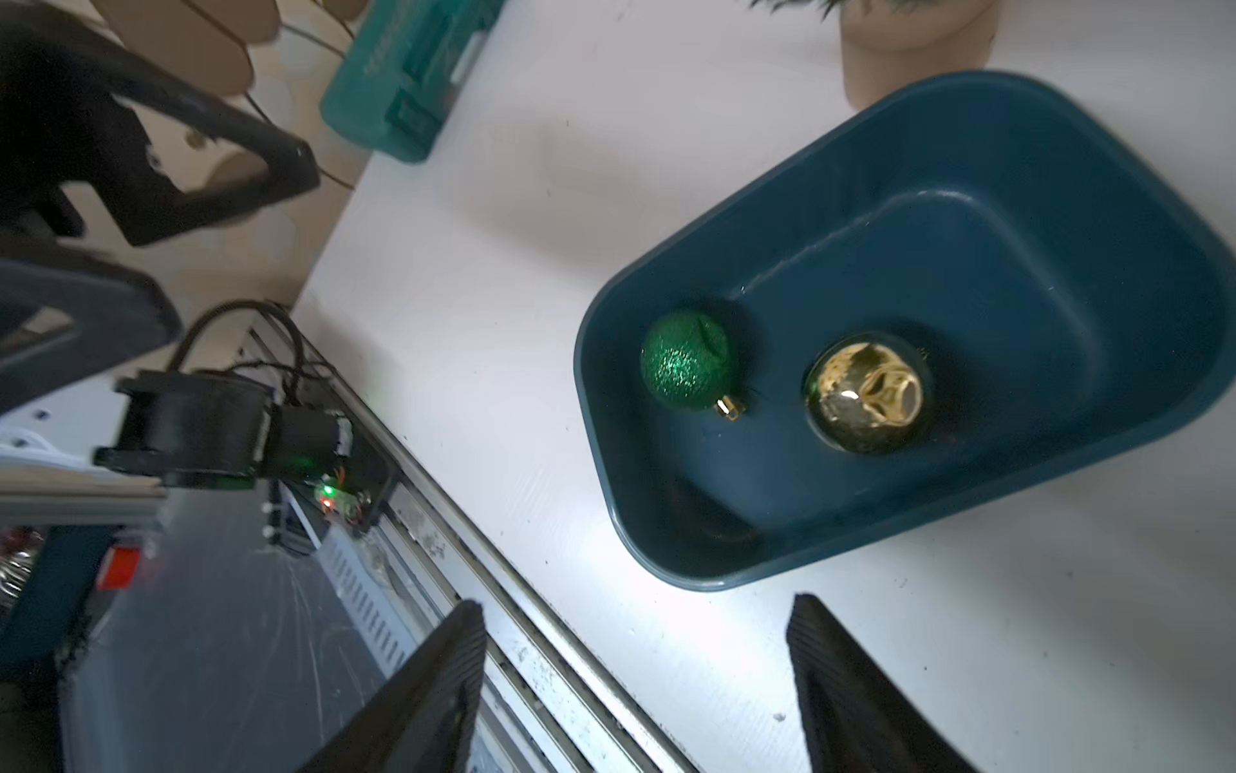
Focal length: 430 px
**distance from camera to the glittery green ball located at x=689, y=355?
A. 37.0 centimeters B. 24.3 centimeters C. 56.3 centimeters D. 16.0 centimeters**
B

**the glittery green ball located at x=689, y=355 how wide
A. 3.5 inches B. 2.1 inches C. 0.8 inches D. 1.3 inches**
B

